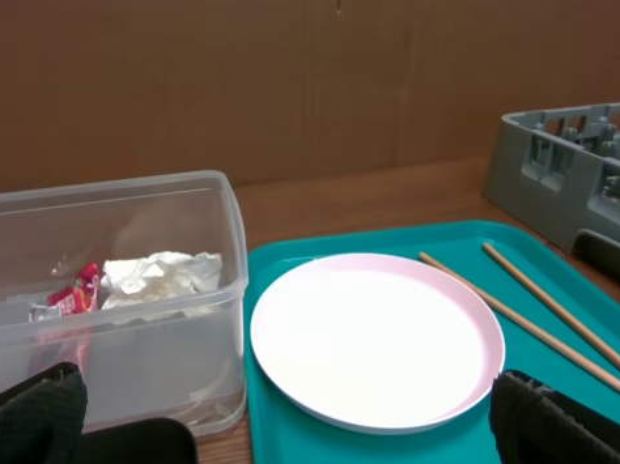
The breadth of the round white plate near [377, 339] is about seven inches.
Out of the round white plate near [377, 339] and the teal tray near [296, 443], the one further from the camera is the round white plate.
